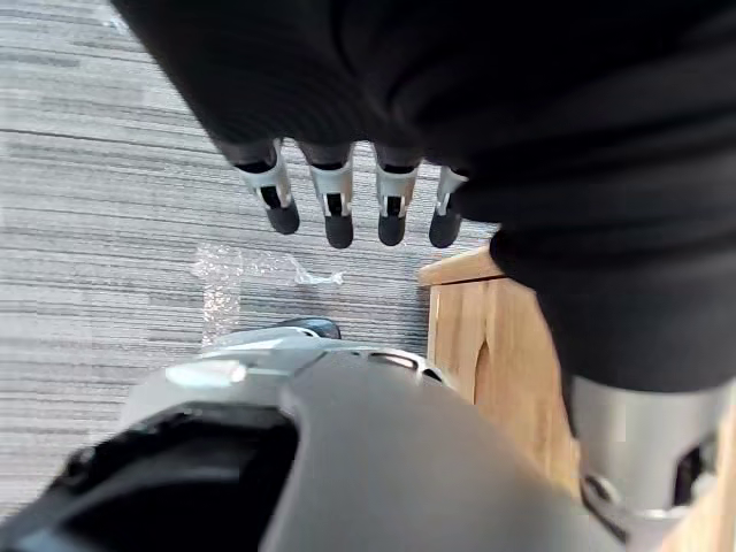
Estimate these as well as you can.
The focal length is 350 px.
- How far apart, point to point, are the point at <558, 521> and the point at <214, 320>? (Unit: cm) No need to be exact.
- 50 centimetres
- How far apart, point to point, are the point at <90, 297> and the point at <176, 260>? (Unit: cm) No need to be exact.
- 12 centimetres
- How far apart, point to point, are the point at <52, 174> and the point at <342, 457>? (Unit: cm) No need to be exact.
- 61 centimetres
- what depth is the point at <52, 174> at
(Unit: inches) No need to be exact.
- 19 inches
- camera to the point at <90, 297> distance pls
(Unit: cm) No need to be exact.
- 48 centimetres
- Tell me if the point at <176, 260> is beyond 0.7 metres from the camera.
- No
